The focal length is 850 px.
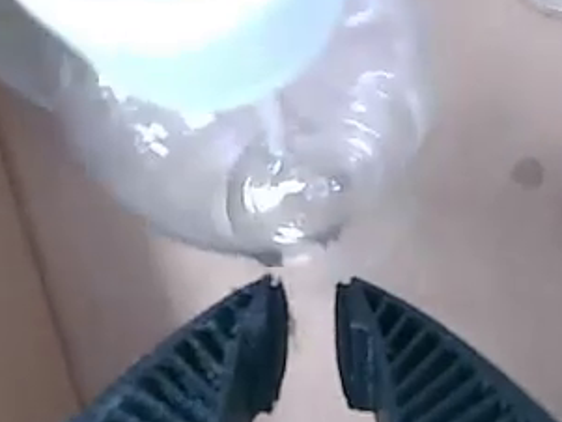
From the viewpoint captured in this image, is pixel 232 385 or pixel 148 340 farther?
pixel 148 340

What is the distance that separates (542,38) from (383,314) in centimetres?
7.8

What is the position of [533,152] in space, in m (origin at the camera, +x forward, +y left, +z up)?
(0.165, -0.050, 0.012)

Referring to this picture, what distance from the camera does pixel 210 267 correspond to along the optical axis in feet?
0.566

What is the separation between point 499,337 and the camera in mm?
161

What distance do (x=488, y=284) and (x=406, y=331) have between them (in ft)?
0.163

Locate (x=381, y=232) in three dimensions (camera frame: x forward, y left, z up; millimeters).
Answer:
(169, -20, -4)

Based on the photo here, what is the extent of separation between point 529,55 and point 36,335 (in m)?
0.110

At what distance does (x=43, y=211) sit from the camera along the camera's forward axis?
0.179 meters

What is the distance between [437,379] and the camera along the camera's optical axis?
0.108 m

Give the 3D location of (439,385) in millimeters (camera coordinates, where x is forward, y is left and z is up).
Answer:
(106, -20, -22)

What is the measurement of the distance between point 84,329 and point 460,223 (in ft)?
0.255

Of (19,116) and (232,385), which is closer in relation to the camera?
(232,385)

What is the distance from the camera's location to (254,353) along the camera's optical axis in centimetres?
11.8

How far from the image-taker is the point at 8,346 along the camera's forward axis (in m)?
0.153

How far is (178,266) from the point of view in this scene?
17.4 cm

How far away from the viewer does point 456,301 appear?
6.46 inches

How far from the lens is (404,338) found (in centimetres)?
11.9

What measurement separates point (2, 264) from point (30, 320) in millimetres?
12
